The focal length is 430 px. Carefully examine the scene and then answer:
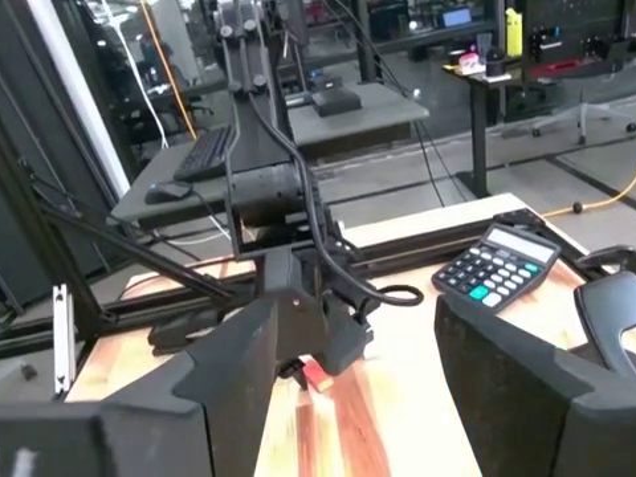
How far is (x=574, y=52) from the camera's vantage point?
199.3cm

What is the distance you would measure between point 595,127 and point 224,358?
12.991 ft

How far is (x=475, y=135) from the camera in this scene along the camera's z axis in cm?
253.2

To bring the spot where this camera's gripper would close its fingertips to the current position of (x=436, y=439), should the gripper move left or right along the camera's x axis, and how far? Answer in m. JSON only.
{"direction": "right", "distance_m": 0.106}

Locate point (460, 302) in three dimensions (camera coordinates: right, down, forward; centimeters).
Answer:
(3.3, 1.5, 10.0)

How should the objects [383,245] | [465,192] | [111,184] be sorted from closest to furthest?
[383,245], [465,192], [111,184]

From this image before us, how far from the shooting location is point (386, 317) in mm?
593

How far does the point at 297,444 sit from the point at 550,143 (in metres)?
3.382

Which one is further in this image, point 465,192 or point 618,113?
point 618,113

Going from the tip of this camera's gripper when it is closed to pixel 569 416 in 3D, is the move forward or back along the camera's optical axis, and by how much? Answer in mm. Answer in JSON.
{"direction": "back", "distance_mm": 52}

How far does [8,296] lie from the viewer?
2.533 m

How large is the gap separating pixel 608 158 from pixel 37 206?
3233 millimetres

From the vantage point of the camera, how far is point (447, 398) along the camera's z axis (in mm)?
459

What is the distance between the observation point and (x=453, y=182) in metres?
2.921

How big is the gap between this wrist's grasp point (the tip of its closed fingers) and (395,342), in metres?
0.462

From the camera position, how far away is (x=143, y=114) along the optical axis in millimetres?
3404

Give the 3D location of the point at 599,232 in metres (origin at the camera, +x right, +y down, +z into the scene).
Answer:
(1.395, -0.029, 2.099)

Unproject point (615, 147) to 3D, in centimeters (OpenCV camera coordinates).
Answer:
(205.1, -62.6, 291.5)

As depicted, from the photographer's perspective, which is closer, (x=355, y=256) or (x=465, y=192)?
(x=355, y=256)

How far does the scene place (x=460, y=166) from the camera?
3.104 metres

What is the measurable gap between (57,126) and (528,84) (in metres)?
2.840

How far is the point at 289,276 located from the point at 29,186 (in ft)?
1.487

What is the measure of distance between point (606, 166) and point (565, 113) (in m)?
0.932

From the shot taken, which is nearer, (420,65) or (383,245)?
(383,245)

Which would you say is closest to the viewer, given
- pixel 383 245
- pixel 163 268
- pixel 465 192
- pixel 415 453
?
pixel 415 453

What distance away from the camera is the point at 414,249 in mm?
710

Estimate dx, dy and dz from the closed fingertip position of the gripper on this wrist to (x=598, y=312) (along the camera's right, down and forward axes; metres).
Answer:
(0.237, 0.047, 0.266)
